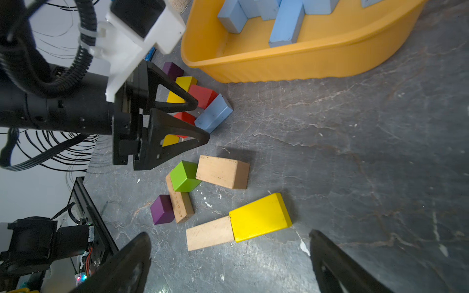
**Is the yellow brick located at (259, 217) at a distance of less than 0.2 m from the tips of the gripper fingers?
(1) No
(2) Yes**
(2)

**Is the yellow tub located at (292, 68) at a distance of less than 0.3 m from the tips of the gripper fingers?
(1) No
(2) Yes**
(2)

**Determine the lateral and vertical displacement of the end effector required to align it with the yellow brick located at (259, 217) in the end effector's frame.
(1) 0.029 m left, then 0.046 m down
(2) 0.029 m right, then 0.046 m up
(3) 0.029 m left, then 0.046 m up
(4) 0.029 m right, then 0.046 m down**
(4)

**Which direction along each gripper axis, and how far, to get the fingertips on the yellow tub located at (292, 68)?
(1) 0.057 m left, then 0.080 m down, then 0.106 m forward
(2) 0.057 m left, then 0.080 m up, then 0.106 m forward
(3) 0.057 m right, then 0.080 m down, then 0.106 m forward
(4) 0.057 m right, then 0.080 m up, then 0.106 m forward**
(4)

